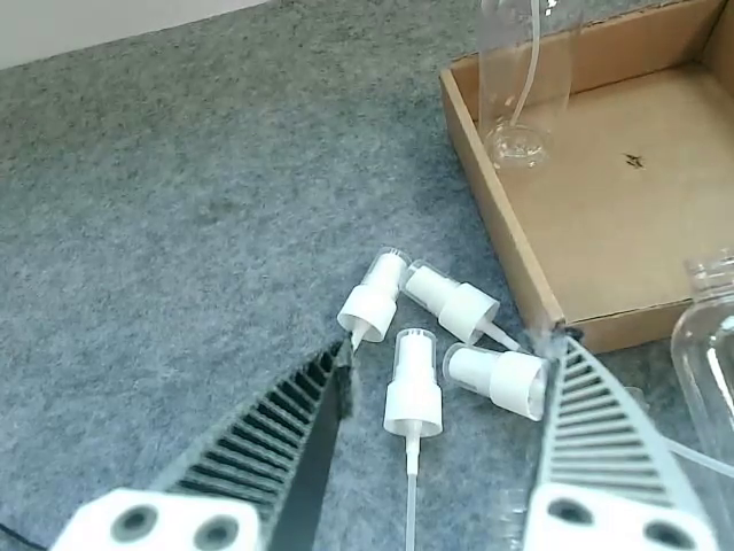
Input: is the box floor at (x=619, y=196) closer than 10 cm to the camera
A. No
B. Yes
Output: A
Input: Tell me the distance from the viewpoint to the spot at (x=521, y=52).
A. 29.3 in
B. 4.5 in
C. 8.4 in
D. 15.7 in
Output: C
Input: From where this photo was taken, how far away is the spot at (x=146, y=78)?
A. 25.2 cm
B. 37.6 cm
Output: B
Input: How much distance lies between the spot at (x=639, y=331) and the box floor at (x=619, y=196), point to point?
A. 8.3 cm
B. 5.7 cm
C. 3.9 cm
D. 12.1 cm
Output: A
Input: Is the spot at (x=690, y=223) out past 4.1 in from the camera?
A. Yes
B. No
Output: A
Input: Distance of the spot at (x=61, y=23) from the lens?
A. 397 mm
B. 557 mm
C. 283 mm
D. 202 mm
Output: A
